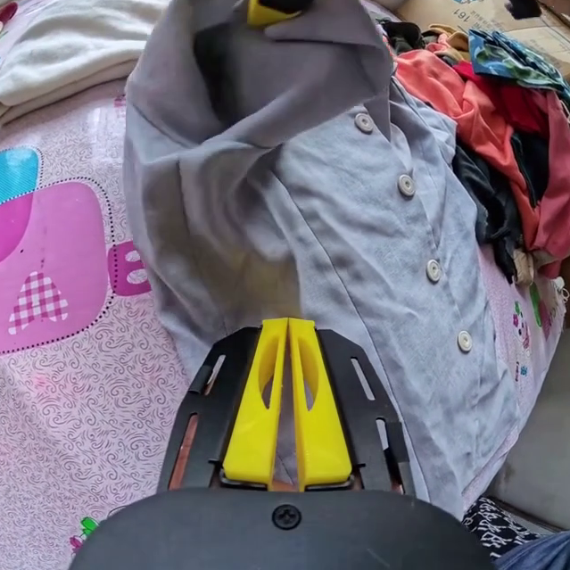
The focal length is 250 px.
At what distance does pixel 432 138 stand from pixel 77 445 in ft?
1.589

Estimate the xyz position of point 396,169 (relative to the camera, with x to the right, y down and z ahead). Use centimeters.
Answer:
(11.8, -12.7, 24.2)

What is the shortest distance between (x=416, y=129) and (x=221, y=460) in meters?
0.404

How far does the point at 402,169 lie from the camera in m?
0.245

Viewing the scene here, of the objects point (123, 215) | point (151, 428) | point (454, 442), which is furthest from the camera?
point (454, 442)

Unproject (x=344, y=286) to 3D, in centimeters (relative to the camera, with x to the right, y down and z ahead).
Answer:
(4.6, 0.1, 19.2)

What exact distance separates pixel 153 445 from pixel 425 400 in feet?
0.724

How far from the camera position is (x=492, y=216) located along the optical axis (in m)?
0.348

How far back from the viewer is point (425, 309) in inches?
8.72

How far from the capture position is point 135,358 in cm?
13.5

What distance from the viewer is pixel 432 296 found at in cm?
23.2

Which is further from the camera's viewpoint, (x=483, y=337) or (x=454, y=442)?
(x=483, y=337)

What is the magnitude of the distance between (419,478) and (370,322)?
162mm

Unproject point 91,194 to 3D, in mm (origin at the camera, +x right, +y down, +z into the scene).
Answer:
(-140, -73, 147)

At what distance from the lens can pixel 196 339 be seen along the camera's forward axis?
0.153m

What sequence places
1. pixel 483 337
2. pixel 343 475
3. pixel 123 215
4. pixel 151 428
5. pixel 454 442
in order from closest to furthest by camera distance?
1. pixel 343 475
2. pixel 151 428
3. pixel 123 215
4. pixel 454 442
5. pixel 483 337

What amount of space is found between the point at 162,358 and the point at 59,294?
0.084 meters

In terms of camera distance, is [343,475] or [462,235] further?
[462,235]

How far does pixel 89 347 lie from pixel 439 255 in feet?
1.106

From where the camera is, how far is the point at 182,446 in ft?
0.199

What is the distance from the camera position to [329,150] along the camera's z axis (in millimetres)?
222

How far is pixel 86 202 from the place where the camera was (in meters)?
0.144

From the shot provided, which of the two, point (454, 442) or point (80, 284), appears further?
point (454, 442)
